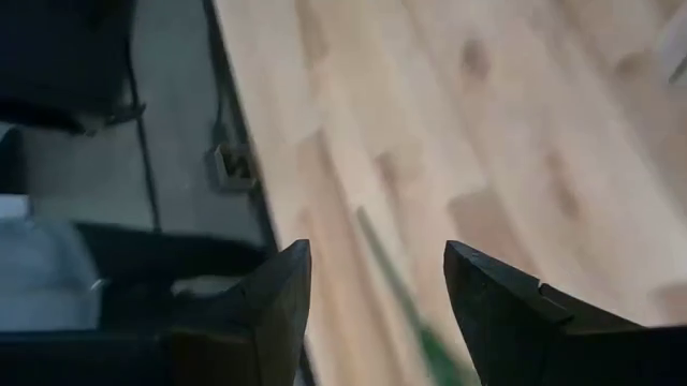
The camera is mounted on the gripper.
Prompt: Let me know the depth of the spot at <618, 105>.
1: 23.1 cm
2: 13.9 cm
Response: 1

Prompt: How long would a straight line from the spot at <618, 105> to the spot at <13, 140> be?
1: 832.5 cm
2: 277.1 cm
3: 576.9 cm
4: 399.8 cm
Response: 4

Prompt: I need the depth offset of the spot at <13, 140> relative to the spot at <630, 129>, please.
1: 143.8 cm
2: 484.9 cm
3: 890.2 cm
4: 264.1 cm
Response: 4

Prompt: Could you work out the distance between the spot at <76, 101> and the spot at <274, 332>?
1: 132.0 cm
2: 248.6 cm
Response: 2

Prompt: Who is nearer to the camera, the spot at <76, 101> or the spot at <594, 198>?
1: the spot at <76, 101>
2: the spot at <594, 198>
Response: 2

